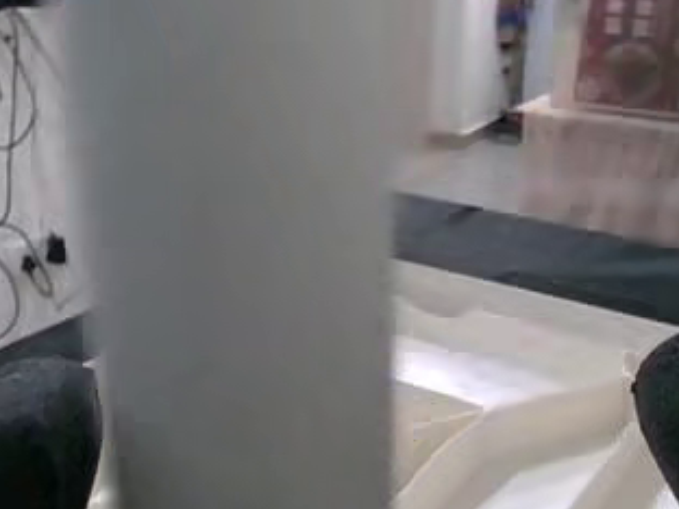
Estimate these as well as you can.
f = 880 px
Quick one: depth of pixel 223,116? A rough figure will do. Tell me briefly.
3 inches or so.
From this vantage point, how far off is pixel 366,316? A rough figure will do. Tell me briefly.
Looks like 4 inches.
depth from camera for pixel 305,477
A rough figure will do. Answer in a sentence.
It's roughly 4 inches from the lens.
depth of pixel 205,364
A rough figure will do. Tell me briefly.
3 inches.
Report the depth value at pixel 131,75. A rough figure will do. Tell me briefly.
Close to 3 inches.
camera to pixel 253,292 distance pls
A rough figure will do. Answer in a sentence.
I'd estimate 3 inches.
